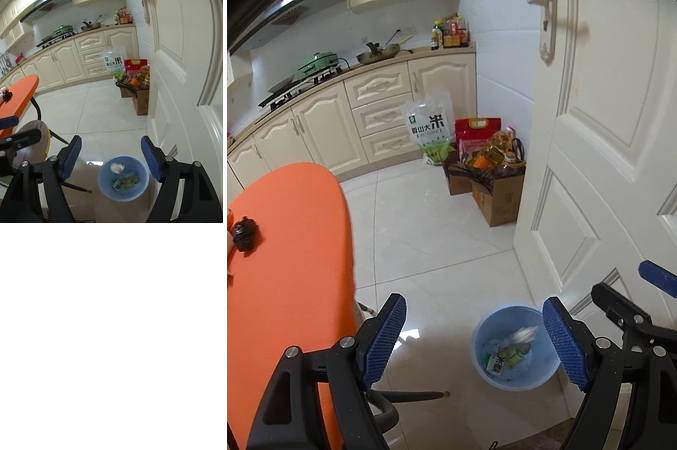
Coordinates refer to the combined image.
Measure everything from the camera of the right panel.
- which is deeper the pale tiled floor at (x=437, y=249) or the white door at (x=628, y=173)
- It's the pale tiled floor.
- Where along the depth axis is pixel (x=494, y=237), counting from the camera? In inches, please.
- That's 43.2 inches.
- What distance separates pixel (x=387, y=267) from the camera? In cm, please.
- Pixel (x=387, y=267) sits about 104.4 centimetres away.
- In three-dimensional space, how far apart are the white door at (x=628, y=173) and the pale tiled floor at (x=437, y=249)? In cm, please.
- Somewhere around 92.1 centimetres.
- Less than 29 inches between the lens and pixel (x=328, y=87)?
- No
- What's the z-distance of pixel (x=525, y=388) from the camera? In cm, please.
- 51.0 centimetres or so.
